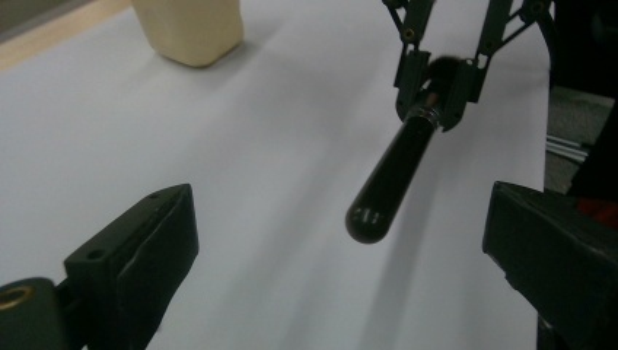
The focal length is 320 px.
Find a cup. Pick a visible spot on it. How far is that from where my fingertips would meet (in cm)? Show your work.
Where the fingertips would meet: at (336, 196), depth ≈ 11.4 cm
Cup: at (193, 28), depth ≈ 28.8 cm
Forward = object depth - fingertip depth = 28.8 - 11.4 = 17.4 cm
Right of the fingertips ≈ -11.6 cm
Down from the fingertips ≈ -14.2 cm
Total distance = √(forward² + right² + down²) = √(17.4² + (-11.6)² + (-14.2)²) = 25.3 cm
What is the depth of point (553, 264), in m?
0.071
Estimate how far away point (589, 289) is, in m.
0.063
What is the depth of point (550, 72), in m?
0.339
